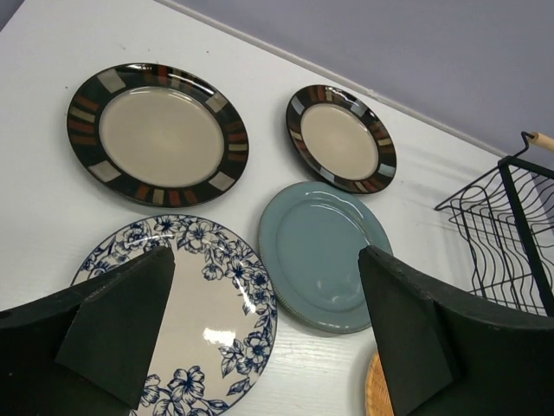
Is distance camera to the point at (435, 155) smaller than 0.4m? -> no
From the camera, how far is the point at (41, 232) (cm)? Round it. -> around 35cm
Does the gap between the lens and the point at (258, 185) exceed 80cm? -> no
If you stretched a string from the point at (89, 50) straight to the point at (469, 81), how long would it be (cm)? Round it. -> around 71cm
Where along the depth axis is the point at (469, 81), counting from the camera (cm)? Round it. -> around 70cm
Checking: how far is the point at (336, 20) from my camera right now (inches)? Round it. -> around 24in
